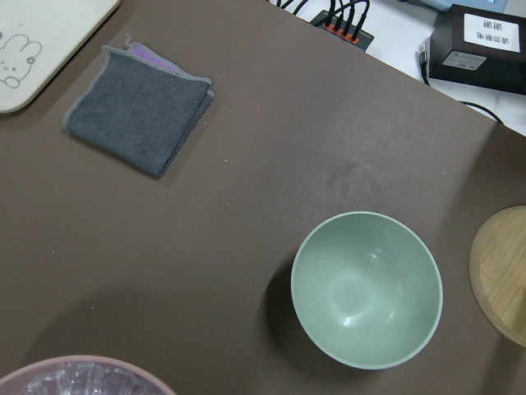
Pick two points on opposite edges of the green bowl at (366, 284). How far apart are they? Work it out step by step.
True size ≈ 13.4 cm
Opposite edges: (322, 223), (411, 357)
Size in pixels = √((411 − 322)² + (357 − 223)²) = 161 px
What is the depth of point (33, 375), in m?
0.27
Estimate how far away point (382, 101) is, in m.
0.45
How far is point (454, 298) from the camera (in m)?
0.39
